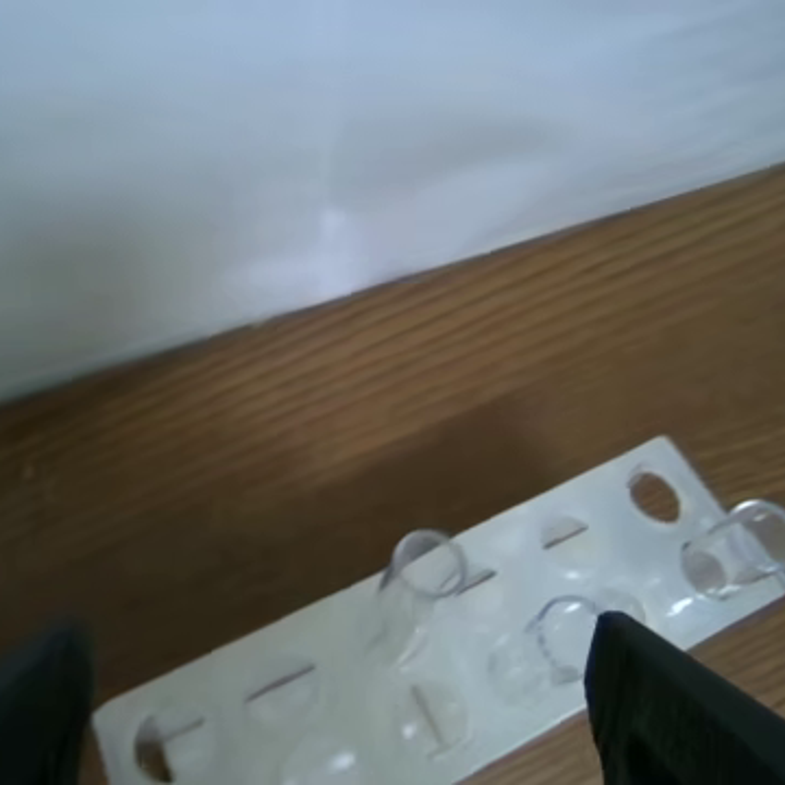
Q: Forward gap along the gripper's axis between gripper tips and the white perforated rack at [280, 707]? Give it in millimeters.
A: 49
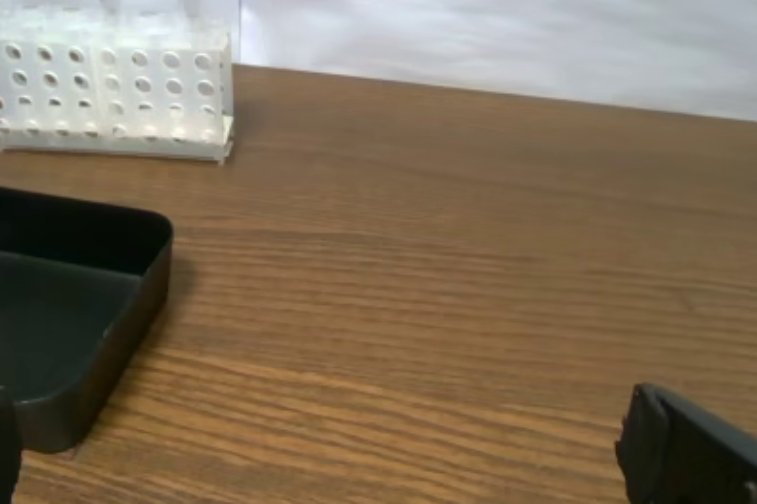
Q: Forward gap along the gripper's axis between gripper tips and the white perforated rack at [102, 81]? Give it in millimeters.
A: 350
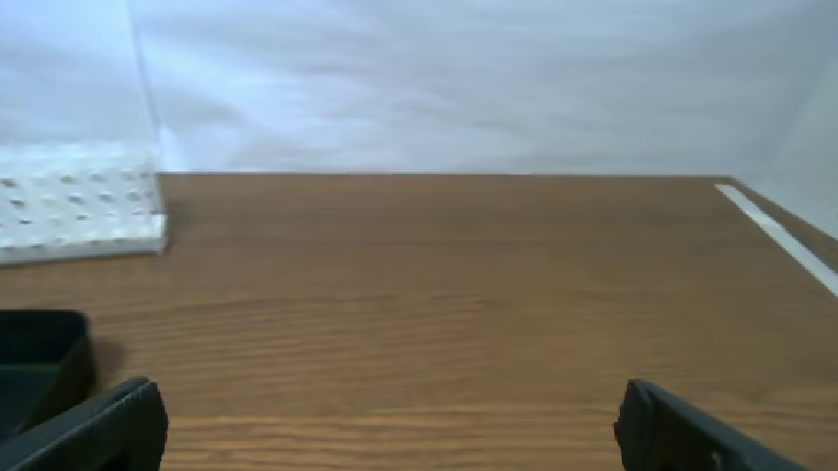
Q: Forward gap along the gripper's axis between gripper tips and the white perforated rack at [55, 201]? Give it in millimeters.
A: 271
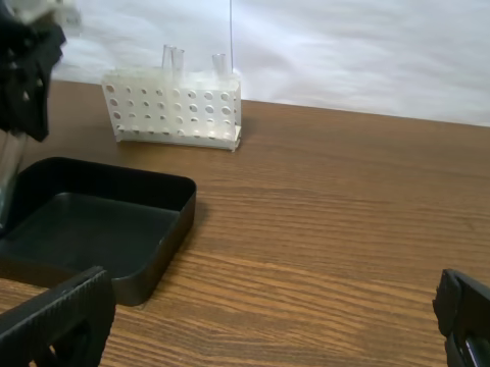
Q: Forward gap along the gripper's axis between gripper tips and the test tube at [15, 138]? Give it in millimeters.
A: 185
